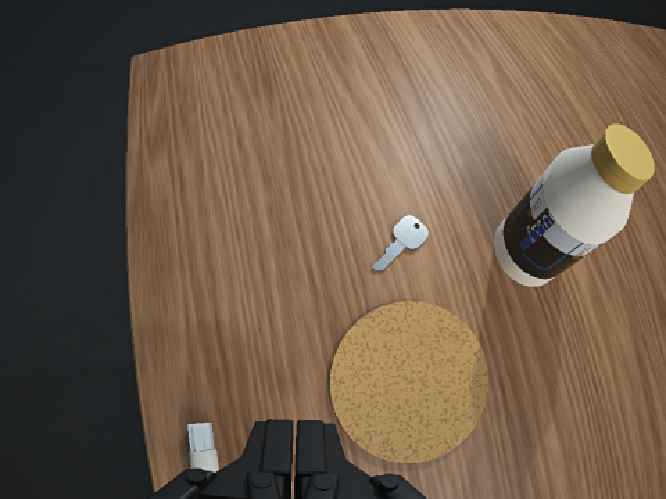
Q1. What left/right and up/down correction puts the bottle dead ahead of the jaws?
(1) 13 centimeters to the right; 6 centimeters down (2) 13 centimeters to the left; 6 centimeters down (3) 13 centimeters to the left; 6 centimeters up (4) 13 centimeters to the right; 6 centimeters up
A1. 4

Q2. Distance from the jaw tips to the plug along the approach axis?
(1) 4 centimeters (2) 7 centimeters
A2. 2

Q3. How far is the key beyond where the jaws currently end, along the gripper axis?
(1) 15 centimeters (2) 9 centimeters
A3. 1

